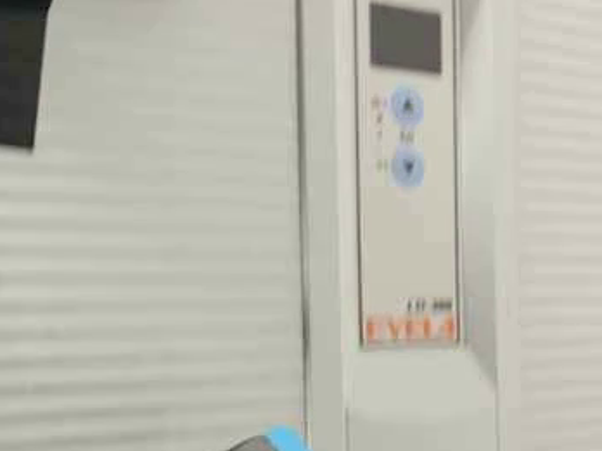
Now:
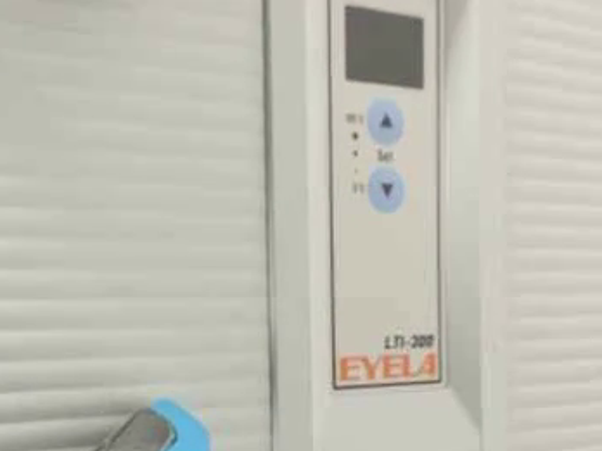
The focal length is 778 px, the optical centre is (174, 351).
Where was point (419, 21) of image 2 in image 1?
[437, 15]
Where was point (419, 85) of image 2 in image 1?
[437, 73]
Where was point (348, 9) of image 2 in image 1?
[372, 5]
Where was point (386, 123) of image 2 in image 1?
[407, 107]
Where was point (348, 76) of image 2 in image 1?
[373, 65]
